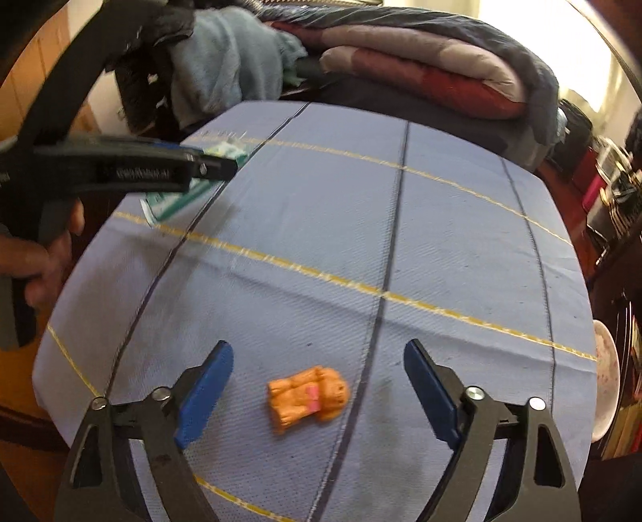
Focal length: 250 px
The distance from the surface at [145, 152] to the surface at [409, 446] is 0.197 m.
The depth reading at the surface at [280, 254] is 0.176 m.
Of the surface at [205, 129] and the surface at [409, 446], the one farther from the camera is the surface at [205, 129].
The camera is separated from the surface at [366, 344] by 0.143 m.
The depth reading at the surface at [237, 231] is 0.188 m.
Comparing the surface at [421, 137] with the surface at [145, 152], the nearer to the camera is the surface at [145, 152].
